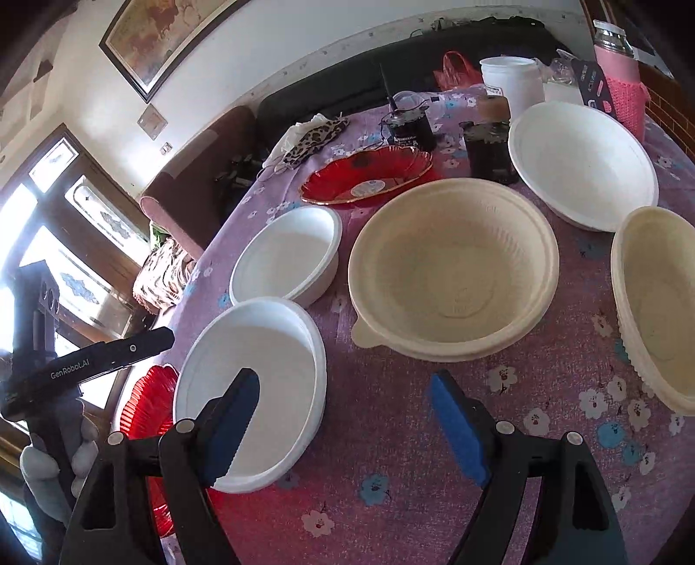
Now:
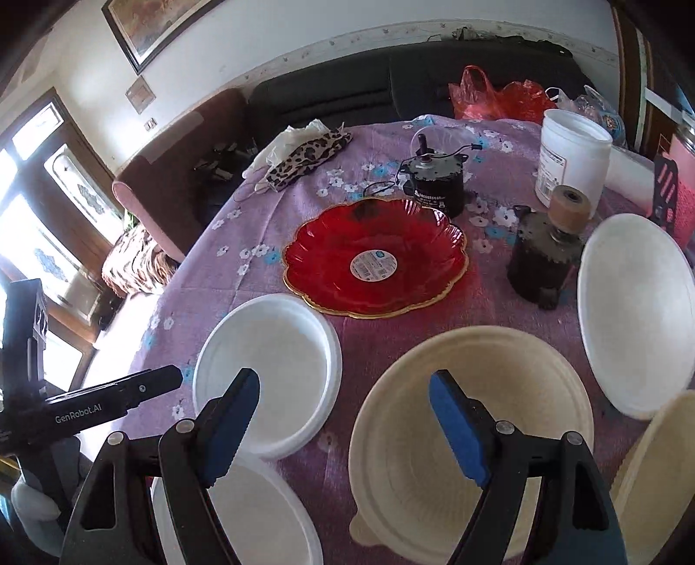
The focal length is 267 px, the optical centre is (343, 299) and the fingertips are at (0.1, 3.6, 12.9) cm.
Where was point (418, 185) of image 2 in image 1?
[395, 132]
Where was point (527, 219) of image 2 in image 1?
[470, 128]
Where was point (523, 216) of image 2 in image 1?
[467, 127]
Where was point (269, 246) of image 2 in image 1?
[290, 201]
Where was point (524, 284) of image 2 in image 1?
[481, 173]
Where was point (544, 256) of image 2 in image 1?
[481, 141]
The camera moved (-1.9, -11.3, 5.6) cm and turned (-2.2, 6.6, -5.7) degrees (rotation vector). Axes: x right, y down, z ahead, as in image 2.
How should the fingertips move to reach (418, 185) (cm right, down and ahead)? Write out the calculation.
In image 1: (395, 132)
Lens distortion: too large to triangulate
Estimated depth ~ 24.1 cm
Right of the camera ~ 7.5 cm
Down from the camera ~ -11.3 cm
Offset = (right, down, depth) - fingertips = (7.5, -11.3, 24.1) - (0.1, 3.6, 12.9) = (7.4, -14.9, 11.2) cm
Between the fingers? no
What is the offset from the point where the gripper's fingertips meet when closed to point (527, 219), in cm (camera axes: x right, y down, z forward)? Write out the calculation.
In image 1: (470, 128)
Lens distortion: too large to triangulate
Estimated depth ~ 16.9 cm
Right of the camera ~ 14.7 cm
Down from the camera ~ -6.4 cm
Offset = (right, down, depth) - fingertips = (14.7, -6.4, 16.9) - (0.1, 3.6, 12.9) = (14.6, -10.0, 4.0) cm
Between the fingers? no
